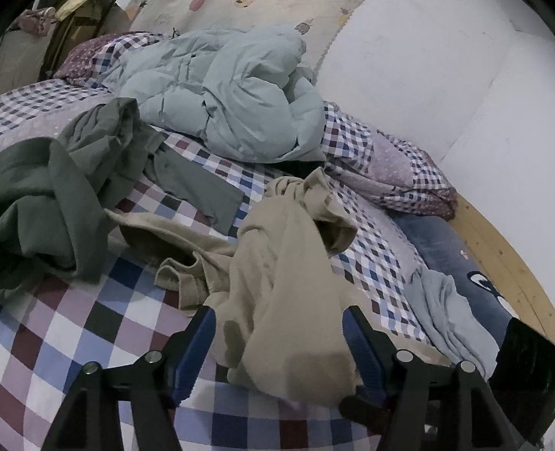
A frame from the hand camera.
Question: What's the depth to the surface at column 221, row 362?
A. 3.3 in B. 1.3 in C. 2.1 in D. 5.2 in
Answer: D

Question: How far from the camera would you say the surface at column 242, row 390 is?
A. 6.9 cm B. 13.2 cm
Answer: B

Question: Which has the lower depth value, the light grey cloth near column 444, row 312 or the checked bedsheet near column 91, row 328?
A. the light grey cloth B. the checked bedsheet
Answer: B

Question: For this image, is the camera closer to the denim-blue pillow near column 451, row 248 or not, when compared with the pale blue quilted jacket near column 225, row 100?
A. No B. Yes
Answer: A

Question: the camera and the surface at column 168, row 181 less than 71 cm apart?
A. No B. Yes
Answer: B

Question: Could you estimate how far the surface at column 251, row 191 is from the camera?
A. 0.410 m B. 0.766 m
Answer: A

